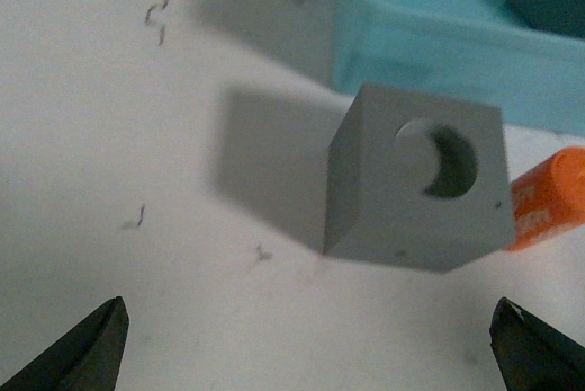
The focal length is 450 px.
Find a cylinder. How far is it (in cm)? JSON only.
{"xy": [560, 197], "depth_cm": 26.6}
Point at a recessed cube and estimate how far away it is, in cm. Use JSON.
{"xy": [417, 178], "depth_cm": 26.7}
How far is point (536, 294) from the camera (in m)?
0.33
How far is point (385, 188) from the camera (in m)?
0.25
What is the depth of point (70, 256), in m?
0.30
